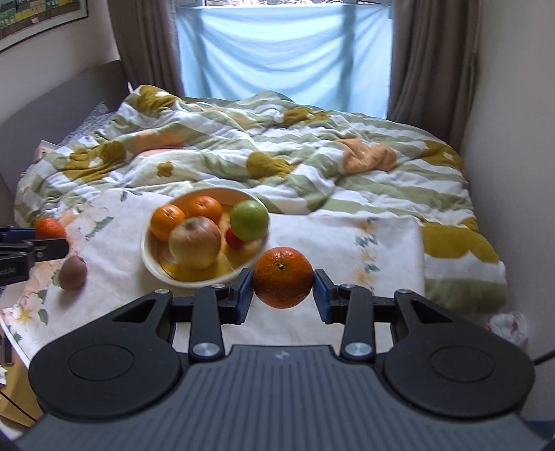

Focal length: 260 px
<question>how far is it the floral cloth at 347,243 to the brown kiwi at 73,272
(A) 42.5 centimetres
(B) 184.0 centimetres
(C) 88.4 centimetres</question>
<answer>(A) 42.5 centimetres</answer>
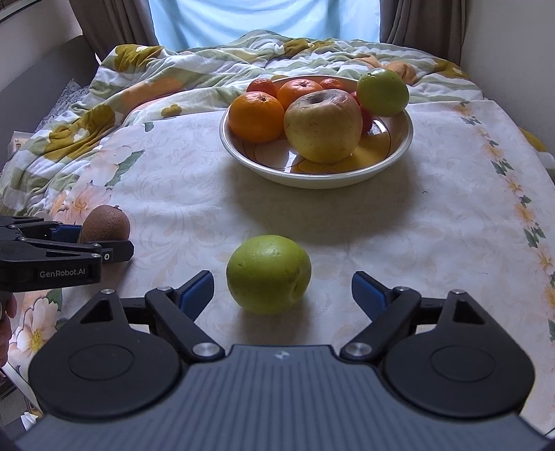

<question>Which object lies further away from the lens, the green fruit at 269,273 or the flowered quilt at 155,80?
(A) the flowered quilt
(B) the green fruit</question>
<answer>(A) the flowered quilt</answer>
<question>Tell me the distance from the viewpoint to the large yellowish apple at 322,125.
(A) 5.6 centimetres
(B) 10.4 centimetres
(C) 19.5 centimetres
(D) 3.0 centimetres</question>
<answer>(C) 19.5 centimetres</answer>
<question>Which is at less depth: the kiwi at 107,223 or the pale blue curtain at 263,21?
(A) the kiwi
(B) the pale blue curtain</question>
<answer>(A) the kiwi</answer>
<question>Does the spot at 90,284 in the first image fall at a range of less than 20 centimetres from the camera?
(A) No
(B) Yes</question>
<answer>(A) No</answer>
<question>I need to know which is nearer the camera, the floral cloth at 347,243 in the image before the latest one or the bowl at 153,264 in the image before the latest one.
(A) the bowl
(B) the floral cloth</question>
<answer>(A) the bowl</answer>
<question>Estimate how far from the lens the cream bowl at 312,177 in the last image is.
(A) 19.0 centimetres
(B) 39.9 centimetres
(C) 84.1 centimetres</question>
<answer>(A) 19.0 centimetres</answer>
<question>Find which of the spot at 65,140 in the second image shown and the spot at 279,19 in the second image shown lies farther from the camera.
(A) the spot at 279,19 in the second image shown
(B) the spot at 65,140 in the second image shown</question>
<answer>(A) the spot at 279,19 in the second image shown</answer>
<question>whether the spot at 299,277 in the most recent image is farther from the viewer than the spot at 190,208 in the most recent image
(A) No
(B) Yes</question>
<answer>(A) No</answer>
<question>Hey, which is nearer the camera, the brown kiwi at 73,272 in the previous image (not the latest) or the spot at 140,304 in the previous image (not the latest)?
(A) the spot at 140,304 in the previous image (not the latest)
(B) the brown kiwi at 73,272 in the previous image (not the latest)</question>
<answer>(A) the spot at 140,304 in the previous image (not the latest)</answer>
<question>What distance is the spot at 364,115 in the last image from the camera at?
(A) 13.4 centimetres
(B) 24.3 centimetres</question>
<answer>(B) 24.3 centimetres</answer>
